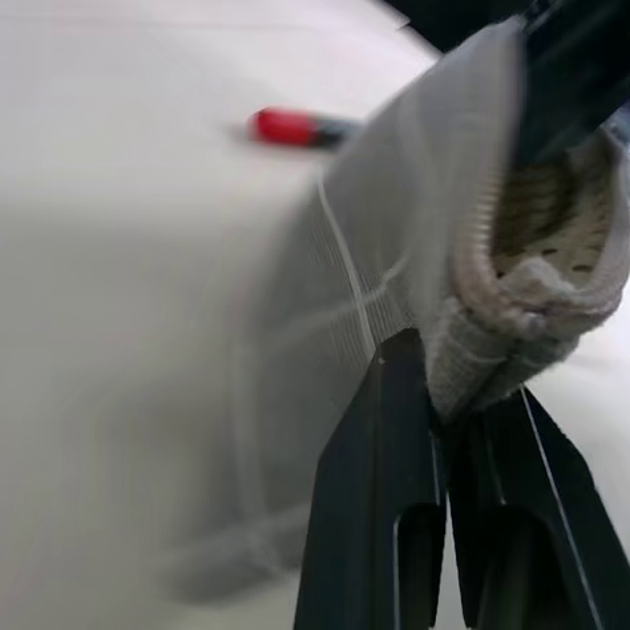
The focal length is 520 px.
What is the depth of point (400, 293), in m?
0.112
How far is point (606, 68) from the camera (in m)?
0.138
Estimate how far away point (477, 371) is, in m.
0.062
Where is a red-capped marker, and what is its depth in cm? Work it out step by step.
Location: (297, 126)
Edge pixels: (300, 147), (304, 111)
Size in pixels = sqrt((304 - 300)^2 + (147 - 111)^2) = 36 px
True size: about 1.9 cm
Depth = focal length * true size / size in pixels = 520 * 1.9 / 36 = 27.4 cm
